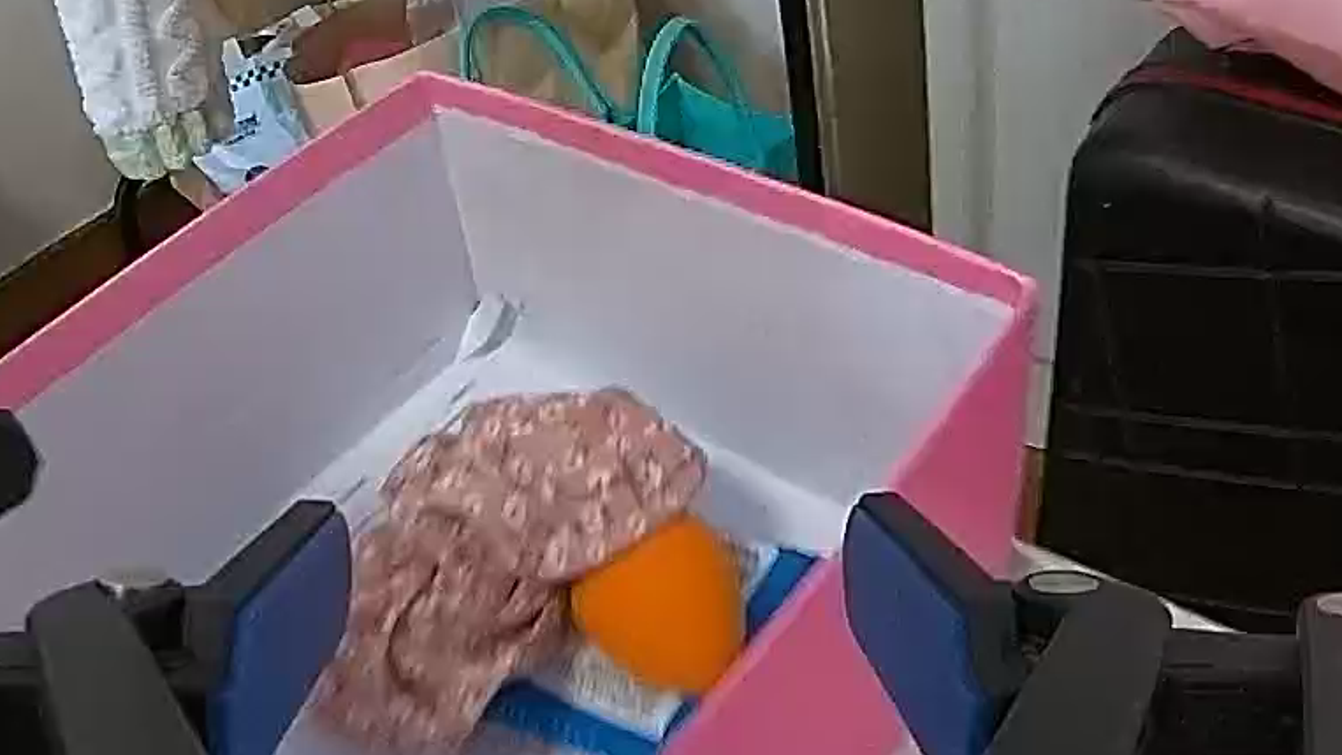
[INFO] the cloth at (x=517, y=497) length estimate: 113mm.
[INFO] the cloth at (x=517, y=497) width estimate: 61mm.
[INFO] farther from camera (the cloth at (x=517, y=497) vs the box at (x=459, y=243)): The box.
[INFO] the orange ball distance from viewpoint: 295mm.
[INFO] direct distance the cloth at (x=517, y=497)–the orange ball at (x=663, y=609): 44mm.
